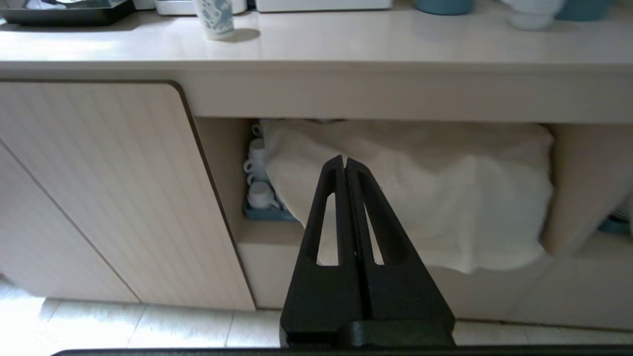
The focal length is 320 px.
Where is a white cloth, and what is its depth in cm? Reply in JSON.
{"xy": [460, 172], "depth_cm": 73.6}
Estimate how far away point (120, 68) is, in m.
0.52
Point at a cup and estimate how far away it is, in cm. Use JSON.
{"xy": [260, 192], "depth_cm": 85.1}
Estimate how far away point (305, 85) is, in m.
0.51
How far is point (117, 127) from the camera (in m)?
0.58
